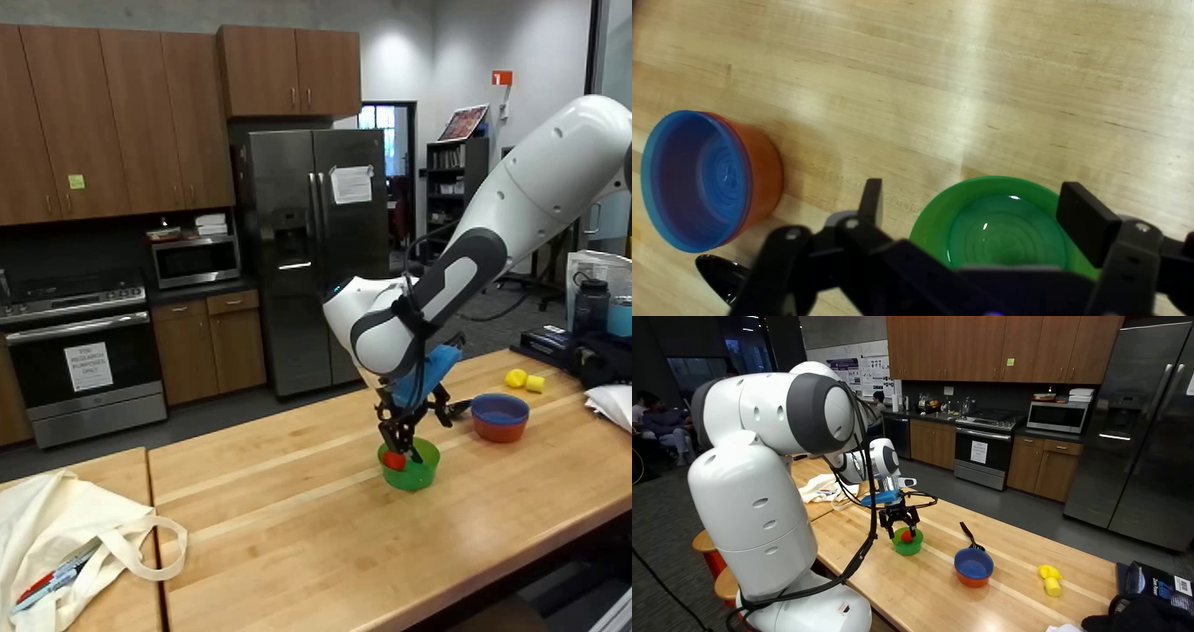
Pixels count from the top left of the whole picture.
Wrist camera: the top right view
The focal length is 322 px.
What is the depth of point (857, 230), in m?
0.11
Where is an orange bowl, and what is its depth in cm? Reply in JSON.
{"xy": [763, 180], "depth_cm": 27.3}
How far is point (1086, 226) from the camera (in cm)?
13.5
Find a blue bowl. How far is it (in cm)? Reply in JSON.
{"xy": [698, 180], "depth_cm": 31.8}
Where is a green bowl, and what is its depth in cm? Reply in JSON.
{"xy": [987, 187], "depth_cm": 21.4}
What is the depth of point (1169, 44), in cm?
20.1
